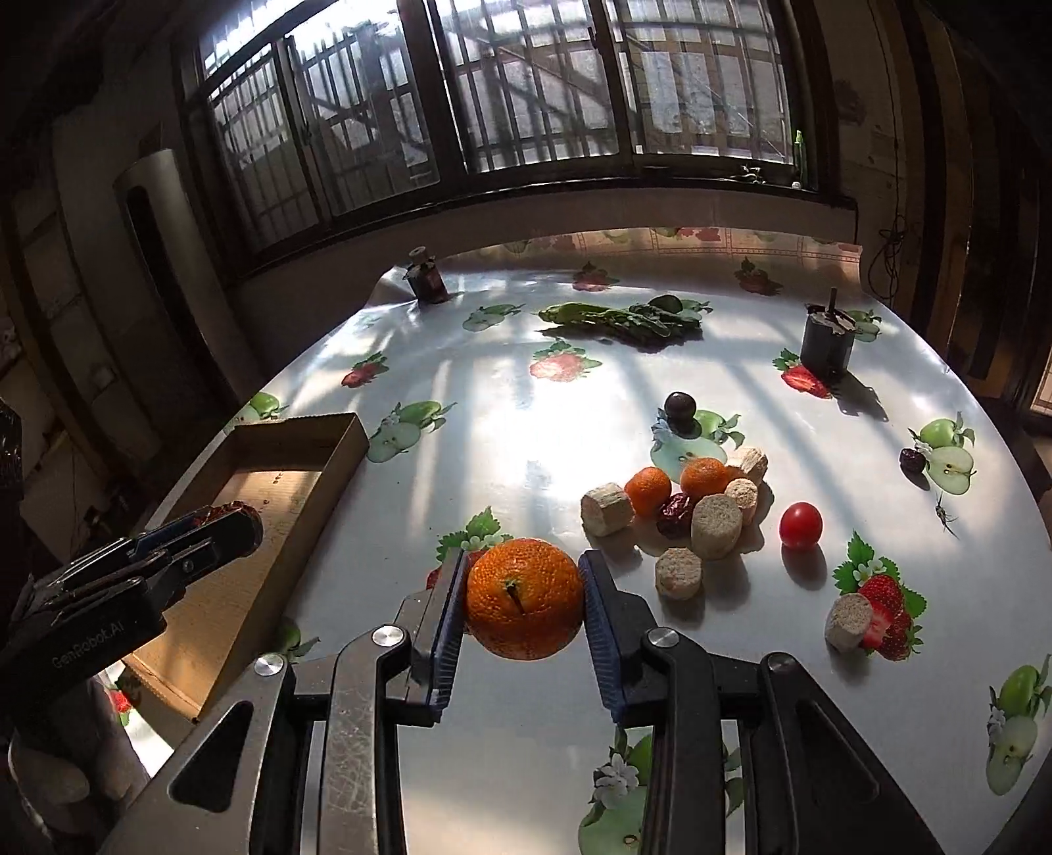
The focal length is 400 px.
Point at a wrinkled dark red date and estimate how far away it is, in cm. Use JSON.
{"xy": [674, 515], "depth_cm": 22.9}
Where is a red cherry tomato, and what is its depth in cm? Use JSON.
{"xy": [801, 521], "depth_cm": 19.4}
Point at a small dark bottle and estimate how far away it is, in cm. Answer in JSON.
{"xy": [425, 280], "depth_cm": 64.0}
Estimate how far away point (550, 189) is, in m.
1.04
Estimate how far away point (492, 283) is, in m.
0.65
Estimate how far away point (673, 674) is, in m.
0.07
